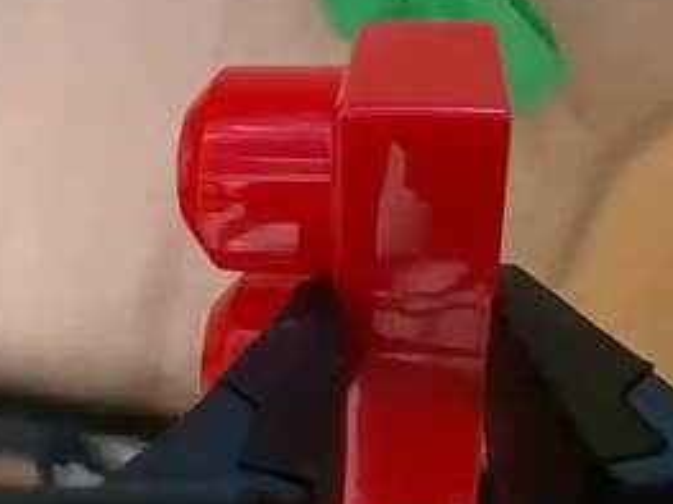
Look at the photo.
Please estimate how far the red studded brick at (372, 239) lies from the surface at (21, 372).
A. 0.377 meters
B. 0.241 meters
B
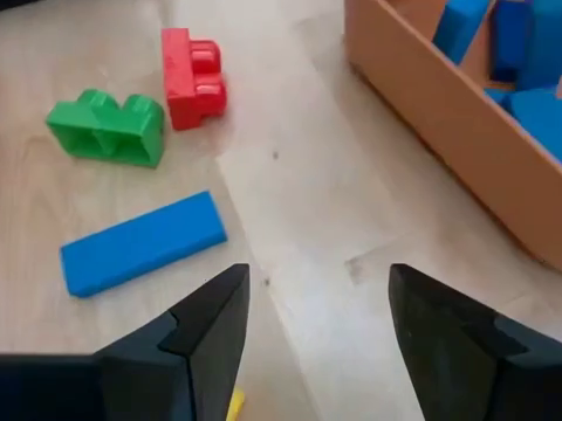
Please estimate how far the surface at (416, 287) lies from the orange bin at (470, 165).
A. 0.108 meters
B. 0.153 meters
B
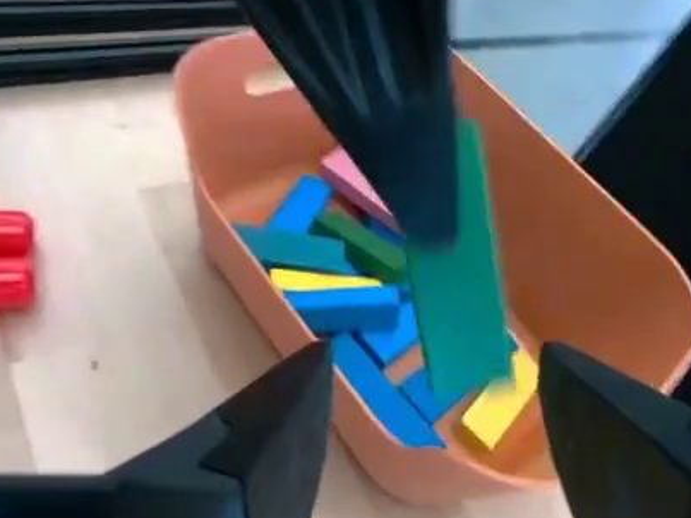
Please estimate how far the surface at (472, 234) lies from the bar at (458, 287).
0.015 meters
